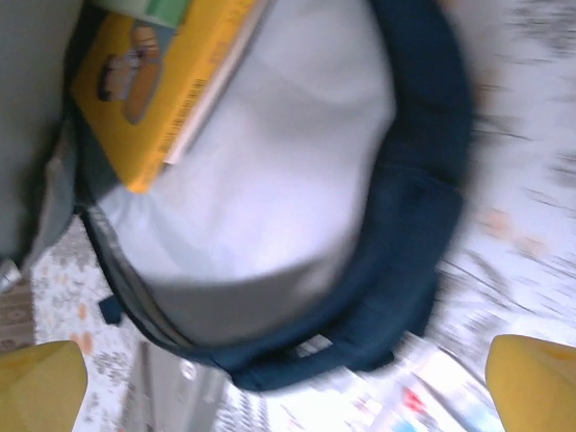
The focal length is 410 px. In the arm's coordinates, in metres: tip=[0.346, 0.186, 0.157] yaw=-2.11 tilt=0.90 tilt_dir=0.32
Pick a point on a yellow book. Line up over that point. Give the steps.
Yellow book: at (168, 69)
Spot straight below the gripper: (485, 293)
Gap right in the image ≈ -0.171 m
Gap up in the image ≈ 0.146 m
Image right, in the arm's axes = (cos(yaw), sin(yaw)) = (cos(-2.11), sin(-2.11)) = (-0.513, -0.858)
Image up, in the arm's axes = (-sin(yaw), cos(yaw)) = (0.858, -0.513)
Move = gap right × image right + gap up × image up = -0.171 × (-0.513, -0.858) + 0.146 × (0.858, -0.513) = (0.213, 0.072) m
Goal = tip + move = (0.346, 0.186) + (0.213, 0.072) = (0.559, 0.258) m
Distance to move = √(0.213² + 0.072²) = 0.225 m
Lined up before the move (within 0.02 m)? 0.225 ≥ 0.02, so no
